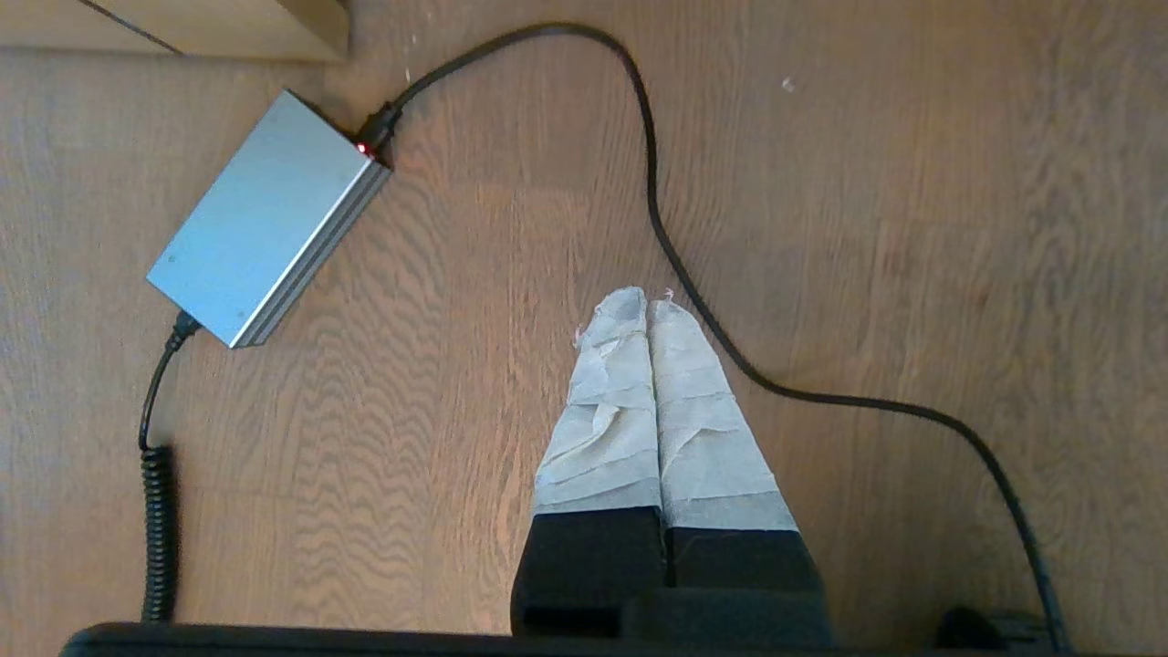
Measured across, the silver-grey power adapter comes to 0.115 meters.
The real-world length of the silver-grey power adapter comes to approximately 0.218 meters.
